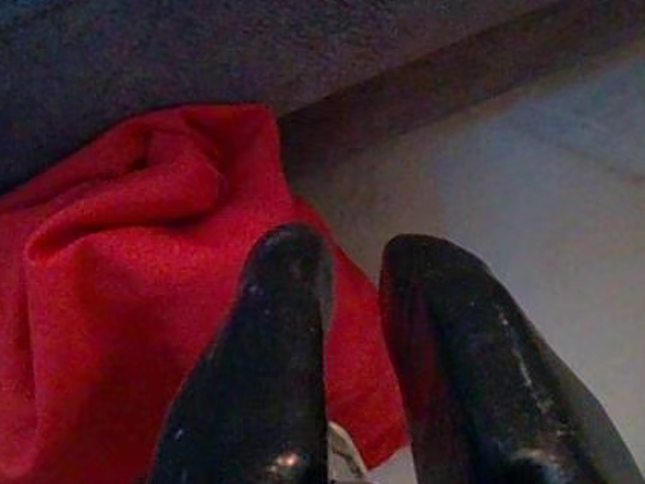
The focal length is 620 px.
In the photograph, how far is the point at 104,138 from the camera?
0.639ft

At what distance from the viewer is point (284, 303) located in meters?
0.071

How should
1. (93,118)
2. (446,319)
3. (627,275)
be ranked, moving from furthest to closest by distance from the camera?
(627,275) → (93,118) → (446,319)

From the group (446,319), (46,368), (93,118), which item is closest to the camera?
(446,319)

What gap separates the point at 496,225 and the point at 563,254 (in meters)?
0.050

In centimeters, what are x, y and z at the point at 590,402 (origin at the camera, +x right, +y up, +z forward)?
(2.8, -1.6, 6.5)

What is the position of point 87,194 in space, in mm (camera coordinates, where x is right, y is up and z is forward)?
(-69, 14, 178)

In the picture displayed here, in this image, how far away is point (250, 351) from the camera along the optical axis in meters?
0.066

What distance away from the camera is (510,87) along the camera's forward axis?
45.6 centimetres

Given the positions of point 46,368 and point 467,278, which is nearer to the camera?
point 467,278

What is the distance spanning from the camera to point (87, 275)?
0.550ft

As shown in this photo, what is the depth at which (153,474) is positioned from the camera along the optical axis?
61 millimetres

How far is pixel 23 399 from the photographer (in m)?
0.177

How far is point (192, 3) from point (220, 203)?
62 mm

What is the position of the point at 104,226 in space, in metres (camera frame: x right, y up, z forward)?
(-0.063, 0.004, 0.176)

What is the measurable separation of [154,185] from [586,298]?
352 mm

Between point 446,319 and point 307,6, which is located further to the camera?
point 307,6

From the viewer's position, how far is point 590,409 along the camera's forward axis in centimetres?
6.4

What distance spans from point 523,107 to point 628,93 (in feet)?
0.245

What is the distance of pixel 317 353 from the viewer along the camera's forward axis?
0.068m

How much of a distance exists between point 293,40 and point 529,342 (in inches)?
5.85

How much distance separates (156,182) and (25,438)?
0.084 m

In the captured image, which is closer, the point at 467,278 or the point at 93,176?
the point at 467,278
